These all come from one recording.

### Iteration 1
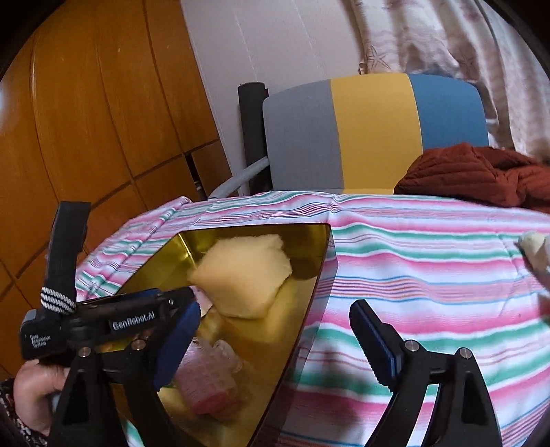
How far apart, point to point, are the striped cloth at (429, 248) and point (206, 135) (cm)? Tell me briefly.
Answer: I get 142.0 cm.
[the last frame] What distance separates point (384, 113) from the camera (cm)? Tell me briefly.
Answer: 67.6 cm.
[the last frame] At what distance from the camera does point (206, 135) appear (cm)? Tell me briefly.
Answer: I'd estimate 125.5 cm.

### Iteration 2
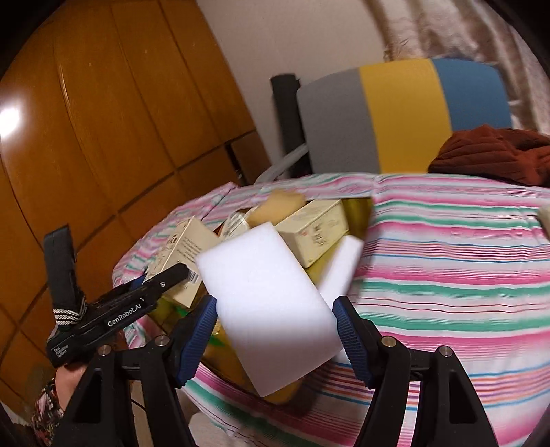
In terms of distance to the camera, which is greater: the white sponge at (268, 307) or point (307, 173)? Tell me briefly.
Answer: Point (307, 173) is farther.
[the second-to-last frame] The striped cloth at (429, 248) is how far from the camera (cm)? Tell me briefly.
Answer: Approximately 23.6 cm.
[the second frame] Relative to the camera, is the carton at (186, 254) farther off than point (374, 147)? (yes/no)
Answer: No.
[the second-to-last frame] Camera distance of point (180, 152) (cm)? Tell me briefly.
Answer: I'd estimate 108.8 cm.
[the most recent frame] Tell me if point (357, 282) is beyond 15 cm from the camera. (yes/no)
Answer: Yes.
